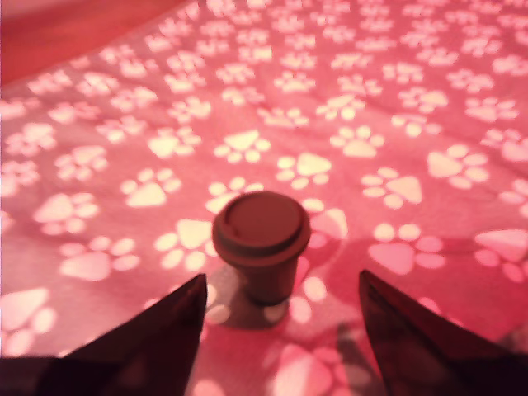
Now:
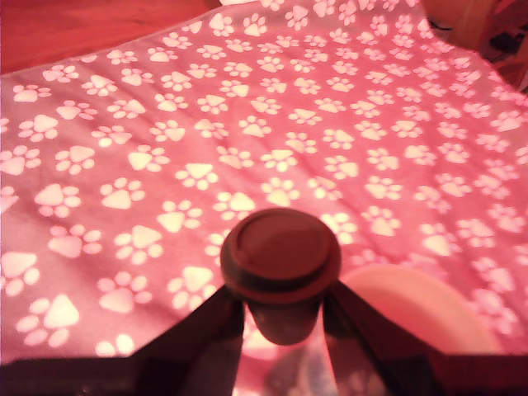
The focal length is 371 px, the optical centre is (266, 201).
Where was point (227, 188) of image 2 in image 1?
[286, 152]
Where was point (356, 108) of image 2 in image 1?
[408, 39]
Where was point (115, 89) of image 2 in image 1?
[115, 81]
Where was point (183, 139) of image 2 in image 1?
[211, 113]
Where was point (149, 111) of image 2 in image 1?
[162, 94]
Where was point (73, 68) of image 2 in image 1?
[61, 72]
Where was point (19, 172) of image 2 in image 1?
[10, 190]
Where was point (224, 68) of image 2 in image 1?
[237, 38]
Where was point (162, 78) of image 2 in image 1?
[168, 61]
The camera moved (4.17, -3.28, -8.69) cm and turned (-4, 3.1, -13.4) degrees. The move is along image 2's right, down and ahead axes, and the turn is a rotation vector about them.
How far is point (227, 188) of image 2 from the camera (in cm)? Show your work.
Same point in image 1: (286, 152)
Lens distortion: small
Without the rotation = (286, 152) rotated by (4, -3.1, 13.4) degrees = (280, 129)
Shift in y = 129 - 188 = -59 px
Pixels from centre = 129 - 201 = -72 px
Depth = (focal length × move down - pixels from centre × move ahead) / shift = (371 × (-3.28) - (-72) × (-8.69)) / (-59) = (-1216.88 - 625.68) / (-59) = -1842.56 / (-59) = 31.2 cm
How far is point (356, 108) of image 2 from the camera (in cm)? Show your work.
Same point in image 1: (408, 39)
Lens distortion: small
Without the rotation = (408, 39) rotated by (4, -3.1, 13.4) degrees = (426, 47)
Shift in x = 426 - 356 = 70 px
Pixels from centre = 426 - 266 = 160 px
Depth = (focal length × move right - pixels from centre × move ahead) / shift = (371 × 4.17 - 160 × (-8.69)) / 70 = (1547.07 - (-1390.4)) / 70 = 2937.47 / 70 = 42.0 cm
